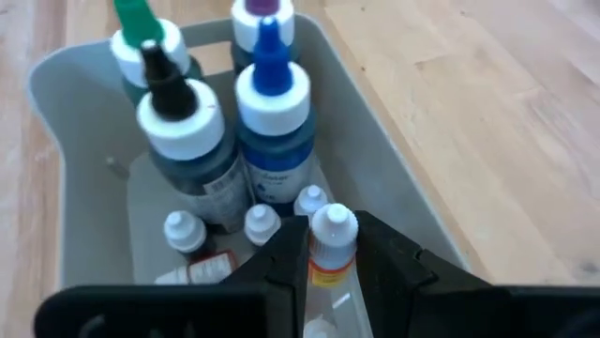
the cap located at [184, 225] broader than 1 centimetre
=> Yes.
